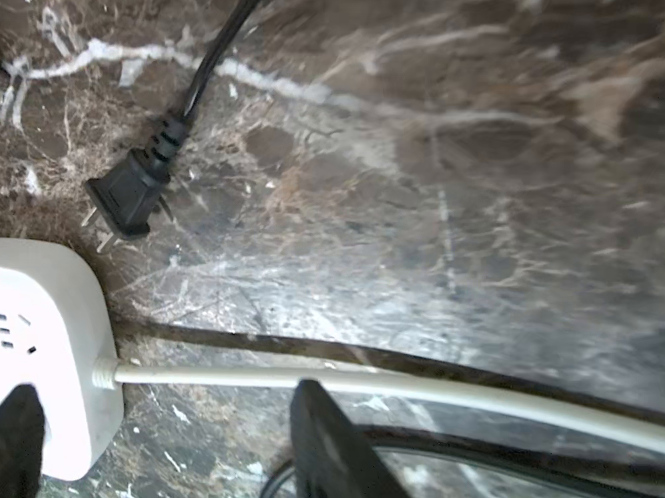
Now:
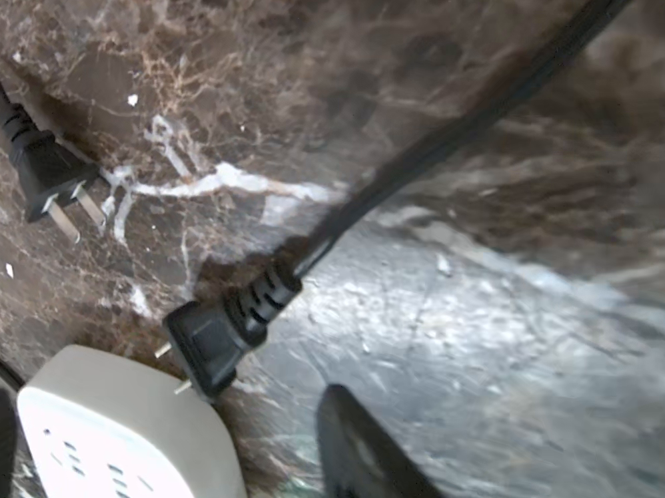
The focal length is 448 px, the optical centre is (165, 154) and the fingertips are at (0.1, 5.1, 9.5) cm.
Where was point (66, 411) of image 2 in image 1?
out of view
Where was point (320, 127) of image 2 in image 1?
out of view
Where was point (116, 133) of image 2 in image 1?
[15, 28]
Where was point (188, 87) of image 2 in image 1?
out of view
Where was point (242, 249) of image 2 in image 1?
[107, 112]
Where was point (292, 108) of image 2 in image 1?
out of view
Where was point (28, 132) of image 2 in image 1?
out of view
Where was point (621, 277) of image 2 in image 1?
[326, 76]
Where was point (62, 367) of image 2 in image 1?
out of view
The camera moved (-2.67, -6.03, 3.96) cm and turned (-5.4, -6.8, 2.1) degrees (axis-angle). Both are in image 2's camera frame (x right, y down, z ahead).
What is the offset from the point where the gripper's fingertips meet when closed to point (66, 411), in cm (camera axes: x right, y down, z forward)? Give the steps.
Same point in image 1: out of view, so can't triangulate
Depth: about 17.5 cm
Right of the camera: about -3.9 cm
Down from the camera: about 9.4 cm
Offset = (right, down, depth) - fingertips = (-3.9, 9.4, 17.5) - (0.1, 5.1, 9.5) = (-4.0, 4.3, 8.0) cm
If I closed now, would that point be between the fingertips? no
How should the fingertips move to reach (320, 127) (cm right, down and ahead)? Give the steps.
Same point in image 1: out of view, so can't triangulate
Depth: about 11.4 cm
Right of the camera = (x - centre x) * depth / focal length = (320 - 165) * 11.4 / 448 = 3.9 cm
Down from the camera = (y - centre y) * depth / focal length = (127 - 154) * 11.4 / 448 = -0.7 cm
Offset = (right, down, depth) - fingertips = (3.9, -0.7, 11.4) - (0.1, 5.1, 9.5) = (3.8, -5.8, 1.9) cm
If I closed now, would that point be between the fingertips? no
